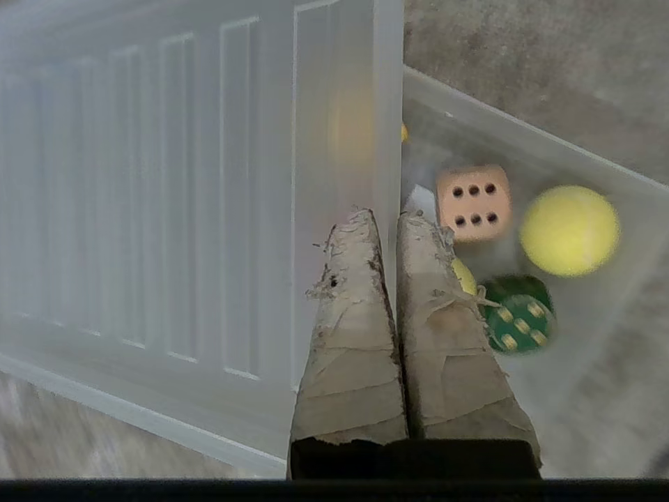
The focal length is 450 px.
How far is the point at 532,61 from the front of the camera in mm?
350

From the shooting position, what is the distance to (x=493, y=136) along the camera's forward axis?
34.7 centimetres

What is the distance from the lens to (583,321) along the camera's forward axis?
0.38 meters

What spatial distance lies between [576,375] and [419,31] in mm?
323

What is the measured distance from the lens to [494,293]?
1.150 ft

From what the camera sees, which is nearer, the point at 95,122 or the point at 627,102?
the point at 95,122

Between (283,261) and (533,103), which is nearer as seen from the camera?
(283,261)

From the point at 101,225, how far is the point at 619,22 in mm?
388

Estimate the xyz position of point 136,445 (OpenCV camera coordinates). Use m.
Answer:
(-0.205, 0.201, 0.468)

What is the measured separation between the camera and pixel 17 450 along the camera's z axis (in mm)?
492

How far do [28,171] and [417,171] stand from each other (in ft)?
0.86

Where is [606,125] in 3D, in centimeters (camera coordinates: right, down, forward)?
(21.7, -9.9, 35.1)

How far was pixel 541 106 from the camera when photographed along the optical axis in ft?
1.16

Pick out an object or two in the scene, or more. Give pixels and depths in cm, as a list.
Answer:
- tennis ball (568,230): 31.3 cm
- green die (519,314): 33.7 cm
- tan die (474,204): 32.3 cm

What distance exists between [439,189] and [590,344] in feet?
0.65

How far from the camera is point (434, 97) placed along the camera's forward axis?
13.52 inches

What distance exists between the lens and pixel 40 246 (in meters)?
0.26

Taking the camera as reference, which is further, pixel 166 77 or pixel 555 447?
pixel 555 447
